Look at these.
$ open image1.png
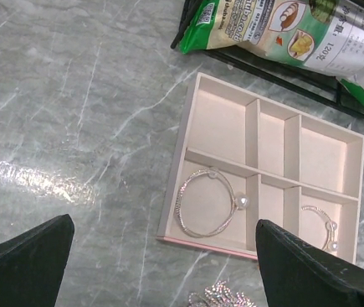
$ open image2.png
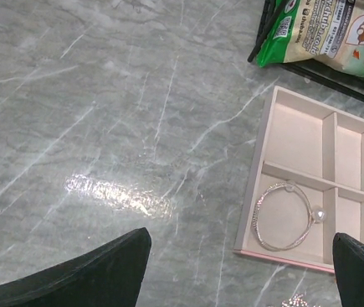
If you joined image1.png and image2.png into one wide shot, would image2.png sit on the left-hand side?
Yes.
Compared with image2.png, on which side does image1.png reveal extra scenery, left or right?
Right.
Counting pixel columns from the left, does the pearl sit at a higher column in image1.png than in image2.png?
No.
